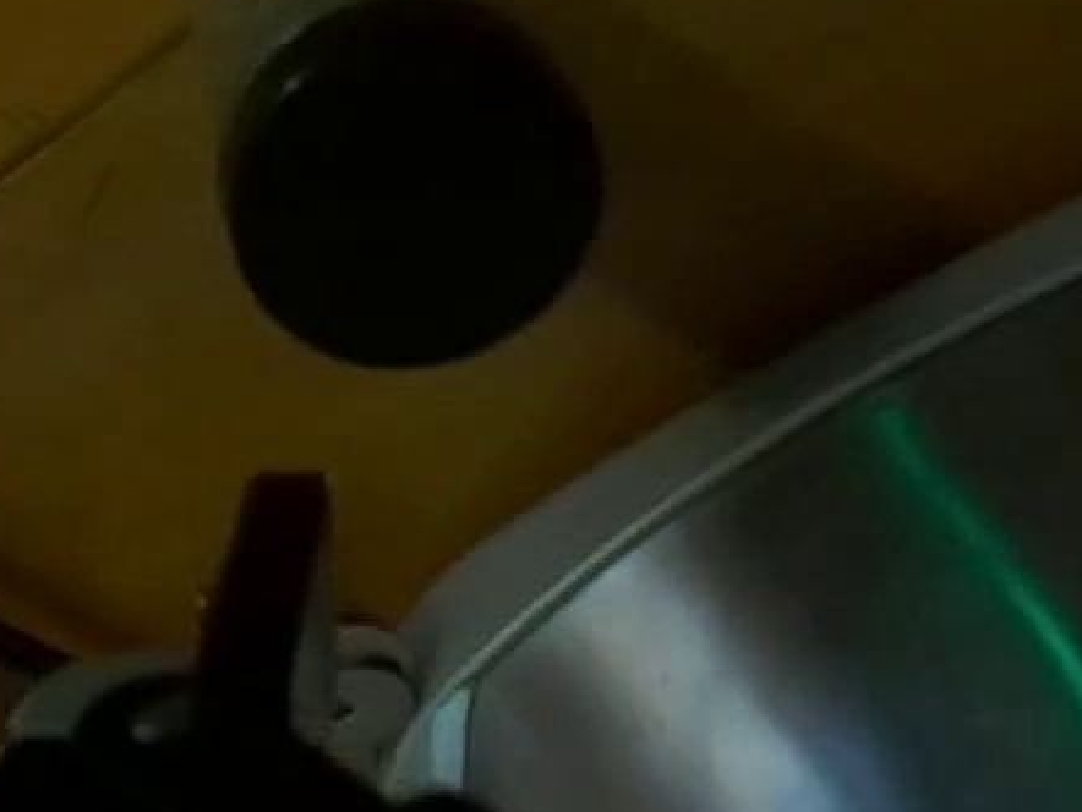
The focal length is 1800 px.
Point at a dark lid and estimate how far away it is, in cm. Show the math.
Position in the image: (410, 177)
Opposite edges: (265, 310), (542, 61)
Span in pixels = √((542 − 265)² + (310 − 61)²) = 372 px
Physical span ≈ 4.4 cm
Distance from the camera = focal length × physical span ÷ span in pixels = 1800 × 4.4 ÷ 372 = 21.3 cm
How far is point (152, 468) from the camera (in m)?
0.33
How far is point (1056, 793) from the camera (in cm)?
23.2
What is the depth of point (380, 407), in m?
0.33
